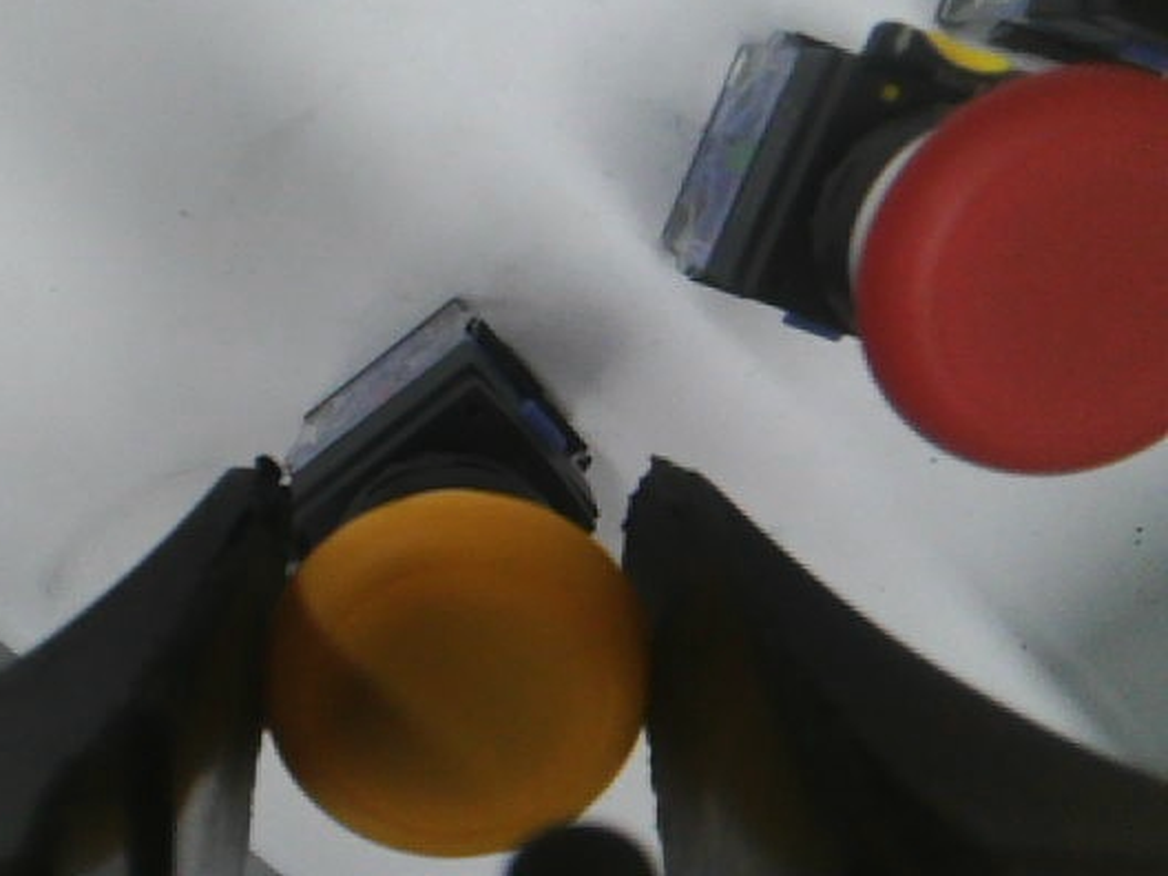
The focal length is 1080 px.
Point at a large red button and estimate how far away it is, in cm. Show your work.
Location: (1014, 273)
Edges: (1012, 82), (1012, 467)
Apparent span = 467 - 82 = 385 px
True span: about 3.6 cm
Distance from the camera = focal length * true span / apparent span = 1080 * 3.6 / 385 = 10.1 cm
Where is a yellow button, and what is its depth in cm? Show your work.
Location: (456, 653)
Edges: (268, 672), (647, 672)
Apparent span = 647 - 268 = 379 px
True span: about 3.8 cm
Distance from the camera = focal length * true span / apparent span = 1080 * 3.8 / 379 = 10.8 cm
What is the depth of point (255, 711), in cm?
11.0
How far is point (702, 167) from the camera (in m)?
0.165
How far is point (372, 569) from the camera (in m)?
0.105
